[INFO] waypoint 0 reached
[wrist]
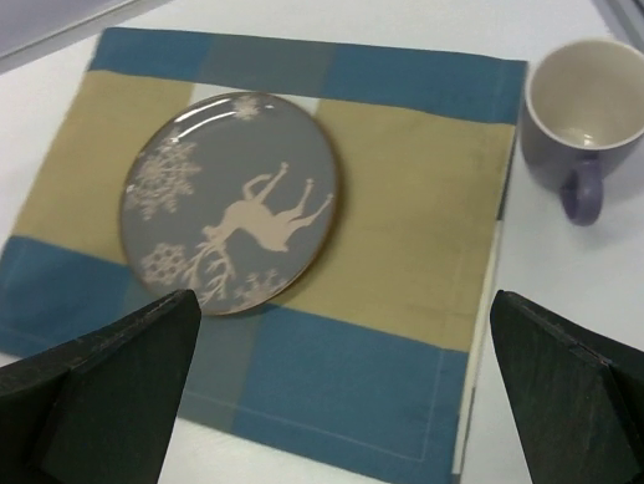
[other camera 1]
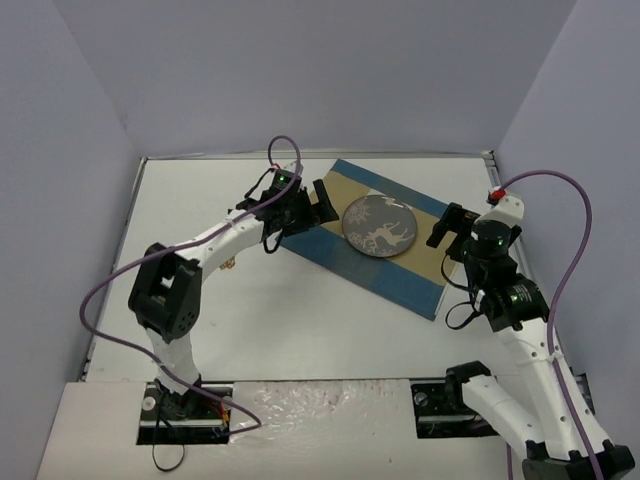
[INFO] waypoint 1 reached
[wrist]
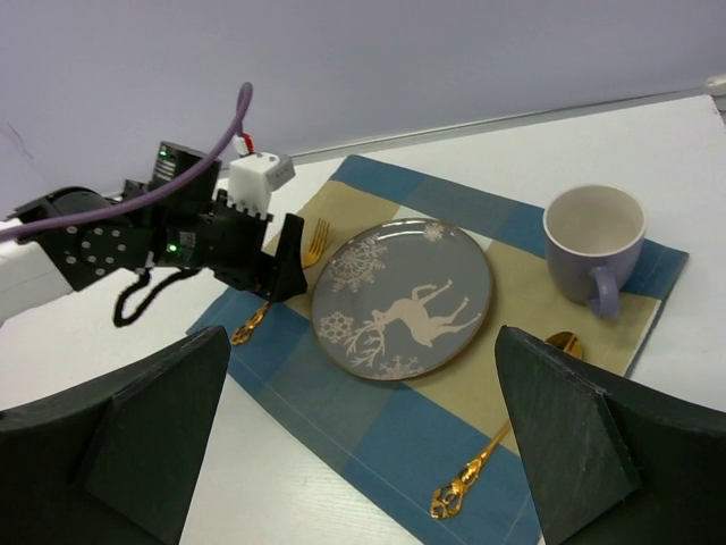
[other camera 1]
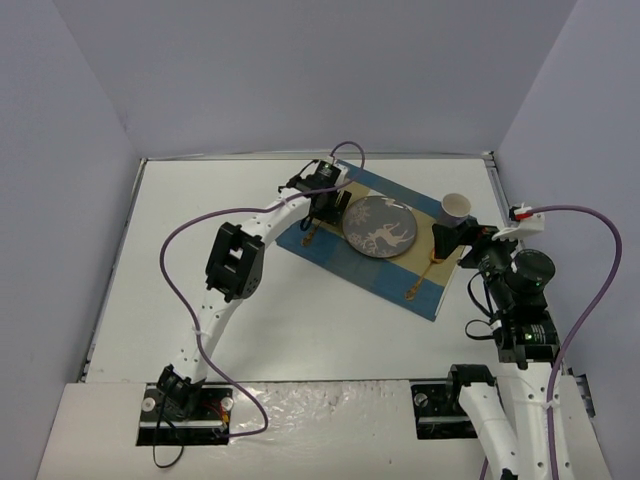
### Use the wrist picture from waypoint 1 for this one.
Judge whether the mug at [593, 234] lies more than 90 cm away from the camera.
nope

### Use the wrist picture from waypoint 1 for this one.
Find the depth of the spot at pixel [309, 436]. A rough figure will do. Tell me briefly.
Depth: 46 cm.

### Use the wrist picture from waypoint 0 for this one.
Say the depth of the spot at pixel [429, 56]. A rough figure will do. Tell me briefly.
Close to 45 cm.

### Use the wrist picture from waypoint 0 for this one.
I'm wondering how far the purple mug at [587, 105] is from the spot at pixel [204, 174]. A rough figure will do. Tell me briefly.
Roughly 33 cm.

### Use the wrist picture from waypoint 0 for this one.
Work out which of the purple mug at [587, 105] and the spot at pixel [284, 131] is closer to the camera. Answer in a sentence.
I'd say the purple mug at [587, 105].

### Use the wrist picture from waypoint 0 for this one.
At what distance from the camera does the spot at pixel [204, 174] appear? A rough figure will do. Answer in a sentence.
I'd estimate 47 cm.

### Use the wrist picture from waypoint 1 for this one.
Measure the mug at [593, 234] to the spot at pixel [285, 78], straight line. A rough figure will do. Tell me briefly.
Roughly 48 cm in a straight line.

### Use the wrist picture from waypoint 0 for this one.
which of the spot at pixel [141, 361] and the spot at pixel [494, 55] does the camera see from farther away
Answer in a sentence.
The spot at pixel [494, 55] is deeper.

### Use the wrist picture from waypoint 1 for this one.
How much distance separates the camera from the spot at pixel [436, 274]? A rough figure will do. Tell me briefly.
Depth: 52 cm.

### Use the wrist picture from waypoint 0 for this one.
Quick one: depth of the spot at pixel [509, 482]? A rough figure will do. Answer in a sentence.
Its depth is about 34 cm.

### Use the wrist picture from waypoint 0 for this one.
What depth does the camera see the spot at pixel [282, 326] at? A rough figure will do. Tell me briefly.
Around 41 cm.

